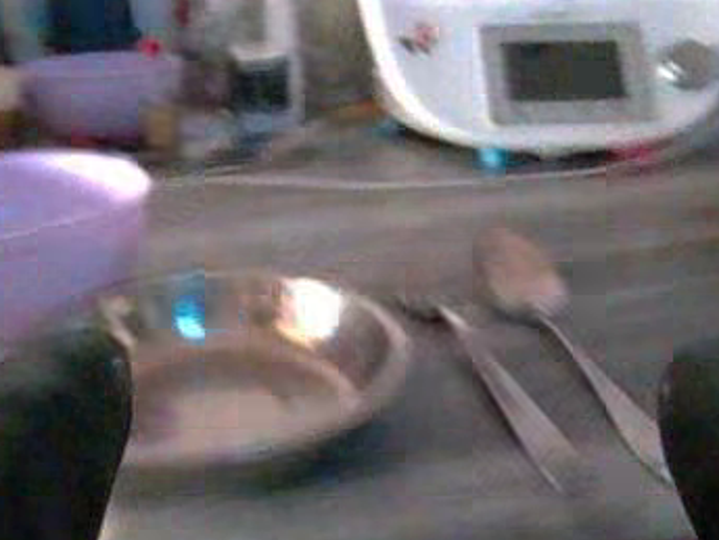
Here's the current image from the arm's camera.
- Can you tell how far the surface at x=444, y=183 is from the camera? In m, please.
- Approximately 0.592 m
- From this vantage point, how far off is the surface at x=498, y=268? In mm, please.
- Approximately 418 mm
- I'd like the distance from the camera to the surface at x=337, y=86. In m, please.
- Approximately 0.814 m
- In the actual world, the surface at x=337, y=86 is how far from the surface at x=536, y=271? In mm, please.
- Approximately 448 mm
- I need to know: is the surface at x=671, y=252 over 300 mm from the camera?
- Yes
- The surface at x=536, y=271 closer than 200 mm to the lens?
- No
